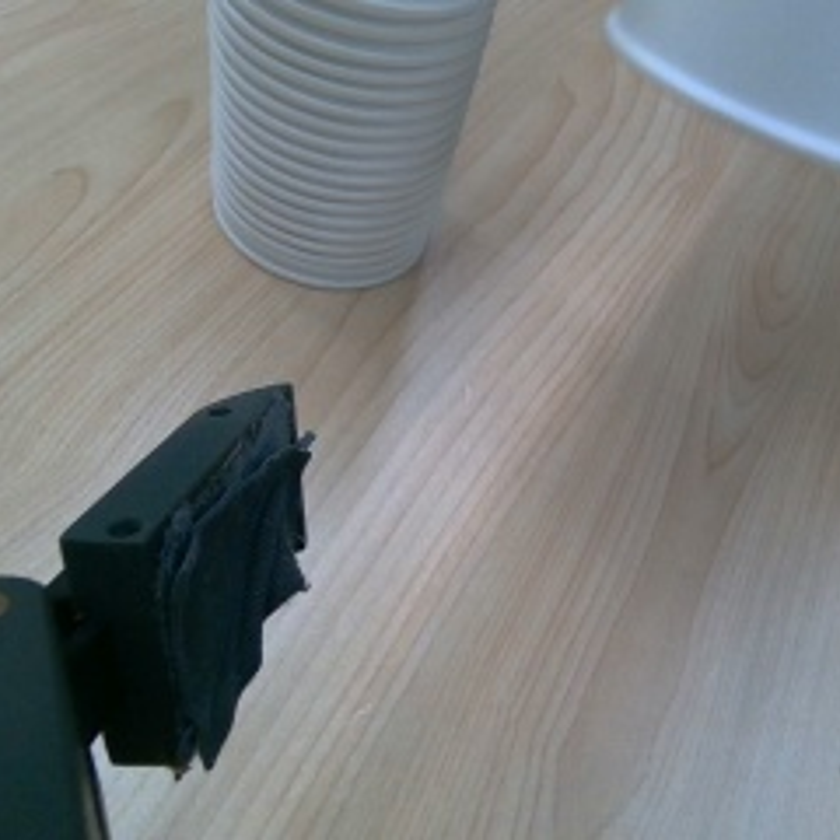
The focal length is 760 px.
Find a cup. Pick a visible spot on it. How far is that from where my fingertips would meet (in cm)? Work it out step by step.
Where the fingertips would meet: pixel (578, 433), depth ≈ 11.2 cm
Cup: pixel (344, 75), depth ≈ 18.1 cm
Ahead = object depth − fingertip depth = 18.1 − 11.2 = 6.9 cm
Right of the fingertips ≈ -4.9 cm
Down from the fingertips ≈ -8.4 cm
Straight-line distance = √(ahead² + right² + down²) = √(6.9² + (-4.9)² + (-8.4)²) = 11.9 cm
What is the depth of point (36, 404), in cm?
19.5
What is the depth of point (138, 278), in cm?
22.4
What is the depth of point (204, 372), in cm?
21.3
